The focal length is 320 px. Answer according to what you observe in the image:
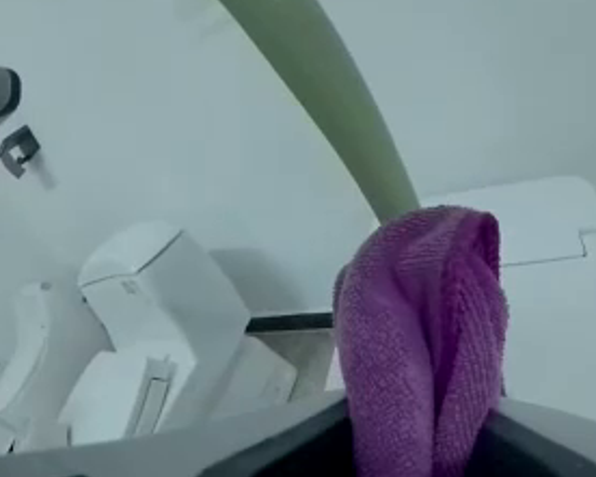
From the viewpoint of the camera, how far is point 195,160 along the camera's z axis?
2.673 feet

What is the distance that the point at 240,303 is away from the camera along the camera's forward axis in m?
0.854

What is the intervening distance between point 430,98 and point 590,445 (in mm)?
576

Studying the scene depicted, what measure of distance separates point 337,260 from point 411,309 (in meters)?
0.778

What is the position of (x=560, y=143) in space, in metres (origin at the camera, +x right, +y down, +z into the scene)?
(0.460, -0.181, 0.445)

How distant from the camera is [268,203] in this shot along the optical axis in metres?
0.813

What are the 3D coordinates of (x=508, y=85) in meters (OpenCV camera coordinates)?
(0.334, -0.266, 0.434)

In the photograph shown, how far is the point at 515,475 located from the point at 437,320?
0.042 metres

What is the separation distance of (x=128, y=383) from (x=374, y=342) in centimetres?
76.1

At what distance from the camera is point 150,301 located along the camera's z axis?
69.9cm

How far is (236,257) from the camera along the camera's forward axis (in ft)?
3.281

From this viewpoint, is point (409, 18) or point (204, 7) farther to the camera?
point (204, 7)

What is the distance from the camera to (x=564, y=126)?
0.423 metres

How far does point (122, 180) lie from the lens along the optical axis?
0.975 metres

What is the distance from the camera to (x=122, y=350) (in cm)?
90.9

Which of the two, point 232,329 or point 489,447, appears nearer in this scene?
point 489,447

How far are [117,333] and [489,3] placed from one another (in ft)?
3.669

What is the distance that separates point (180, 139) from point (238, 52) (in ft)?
0.894

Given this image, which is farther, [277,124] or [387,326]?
[277,124]

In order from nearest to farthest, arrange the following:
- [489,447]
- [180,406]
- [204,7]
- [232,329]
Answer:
[489,447] → [204,7] → [180,406] → [232,329]

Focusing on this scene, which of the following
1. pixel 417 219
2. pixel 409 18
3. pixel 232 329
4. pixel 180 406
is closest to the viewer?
pixel 417 219

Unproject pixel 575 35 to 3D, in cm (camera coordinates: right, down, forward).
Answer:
(40.4, -33.4, 33.3)

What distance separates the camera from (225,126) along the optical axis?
2.356ft
